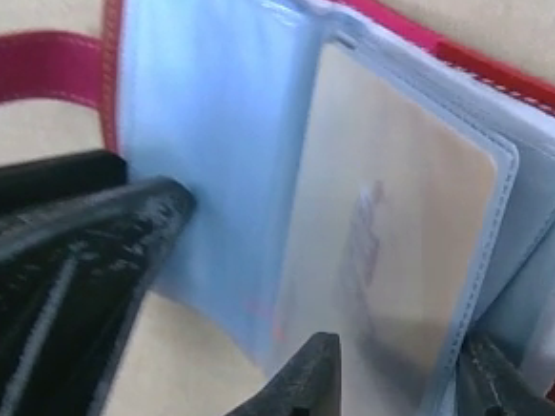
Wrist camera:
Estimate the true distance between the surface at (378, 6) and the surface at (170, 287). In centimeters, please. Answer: Approx. 11 centimeters
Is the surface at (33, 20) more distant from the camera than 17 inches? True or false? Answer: False
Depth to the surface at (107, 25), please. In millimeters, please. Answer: Approx. 217 millimeters
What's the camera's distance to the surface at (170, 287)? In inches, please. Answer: Approx. 9 inches
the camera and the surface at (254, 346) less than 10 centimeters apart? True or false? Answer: False
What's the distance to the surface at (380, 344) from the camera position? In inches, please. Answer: Approx. 6 inches
